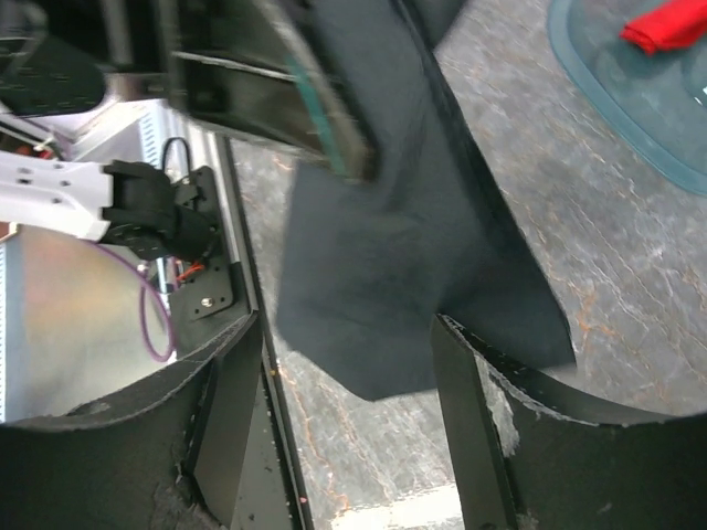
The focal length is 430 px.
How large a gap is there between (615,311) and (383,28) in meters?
0.333

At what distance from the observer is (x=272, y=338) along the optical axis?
483 millimetres

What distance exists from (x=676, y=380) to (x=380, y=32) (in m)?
0.353

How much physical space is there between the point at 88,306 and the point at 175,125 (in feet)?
0.961

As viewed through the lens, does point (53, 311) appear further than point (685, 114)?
Yes

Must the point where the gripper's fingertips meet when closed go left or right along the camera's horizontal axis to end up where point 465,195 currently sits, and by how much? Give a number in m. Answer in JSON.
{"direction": "right", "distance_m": 0.035}

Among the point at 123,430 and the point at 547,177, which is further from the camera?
the point at 547,177

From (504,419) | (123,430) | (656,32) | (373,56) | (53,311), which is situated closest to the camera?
(123,430)

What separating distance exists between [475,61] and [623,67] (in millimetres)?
137

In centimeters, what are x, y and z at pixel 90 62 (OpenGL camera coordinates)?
(-13.5, 10.5, -22.1)

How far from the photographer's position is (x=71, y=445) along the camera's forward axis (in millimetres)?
49

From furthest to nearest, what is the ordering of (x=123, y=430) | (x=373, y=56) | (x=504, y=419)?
(x=373, y=56) > (x=504, y=419) > (x=123, y=430)

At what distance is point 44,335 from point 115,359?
171 mm

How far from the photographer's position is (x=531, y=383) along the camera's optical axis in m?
0.087

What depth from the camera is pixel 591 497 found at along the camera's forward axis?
0.186ft

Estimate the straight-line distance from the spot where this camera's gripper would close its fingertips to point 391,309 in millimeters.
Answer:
19

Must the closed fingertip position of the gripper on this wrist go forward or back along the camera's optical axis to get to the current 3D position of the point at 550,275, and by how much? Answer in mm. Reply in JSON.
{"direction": "forward", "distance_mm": 228}

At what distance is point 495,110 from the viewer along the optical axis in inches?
16.92

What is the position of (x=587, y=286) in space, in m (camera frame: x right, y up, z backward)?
(0.199, -0.017, -0.363)

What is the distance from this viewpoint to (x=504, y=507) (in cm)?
8.2

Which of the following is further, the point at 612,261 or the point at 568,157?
the point at 568,157

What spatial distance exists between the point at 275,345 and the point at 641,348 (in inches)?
13.55

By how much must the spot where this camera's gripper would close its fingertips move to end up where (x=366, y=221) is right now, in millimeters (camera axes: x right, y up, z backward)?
(7, 35, 9)

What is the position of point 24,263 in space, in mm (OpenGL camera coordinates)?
(-549, 4, -718)

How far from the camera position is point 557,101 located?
406 mm

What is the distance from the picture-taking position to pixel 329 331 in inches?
6.85

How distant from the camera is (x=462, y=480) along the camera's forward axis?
11.2 cm
